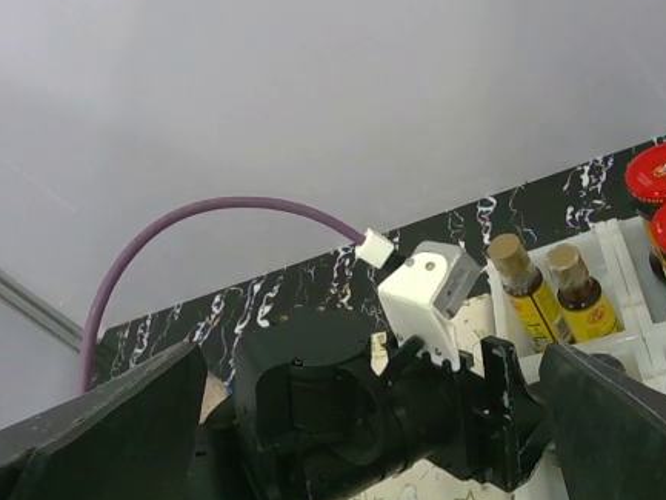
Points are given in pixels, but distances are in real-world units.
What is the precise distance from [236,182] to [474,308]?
378 millimetres

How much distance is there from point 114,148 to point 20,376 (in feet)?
1.49

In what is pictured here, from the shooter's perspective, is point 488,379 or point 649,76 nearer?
point 488,379

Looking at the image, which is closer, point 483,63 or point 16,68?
point 483,63

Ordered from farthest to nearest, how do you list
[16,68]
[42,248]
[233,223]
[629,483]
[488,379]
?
1. [42,248]
2. [233,223]
3. [16,68]
4. [488,379]
5. [629,483]

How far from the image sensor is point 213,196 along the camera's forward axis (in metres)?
0.86

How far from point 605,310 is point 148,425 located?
1.499 ft

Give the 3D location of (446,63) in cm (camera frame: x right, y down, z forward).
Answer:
(12.9, -20.9, 68.0)

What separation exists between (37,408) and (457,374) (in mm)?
886

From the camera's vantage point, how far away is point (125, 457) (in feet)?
0.35

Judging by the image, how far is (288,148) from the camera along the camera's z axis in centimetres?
78.7

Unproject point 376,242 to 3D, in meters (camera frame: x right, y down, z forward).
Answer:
(0.028, -0.005, 0.390)

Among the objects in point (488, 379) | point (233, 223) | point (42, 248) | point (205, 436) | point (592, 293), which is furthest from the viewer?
point (42, 248)

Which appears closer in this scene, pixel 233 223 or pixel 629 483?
pixel 629 483

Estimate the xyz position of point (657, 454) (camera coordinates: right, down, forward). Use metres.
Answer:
(0.047, 0.029, 0.082)

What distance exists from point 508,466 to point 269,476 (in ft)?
0.51

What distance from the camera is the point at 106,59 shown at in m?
0.72

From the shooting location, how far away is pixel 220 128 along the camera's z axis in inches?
30.57

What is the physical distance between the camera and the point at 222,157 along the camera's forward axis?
0.81m

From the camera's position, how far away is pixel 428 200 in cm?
82.4

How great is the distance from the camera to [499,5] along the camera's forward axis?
0.63 m

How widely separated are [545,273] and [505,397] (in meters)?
0.31

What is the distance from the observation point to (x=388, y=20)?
0.65 metres
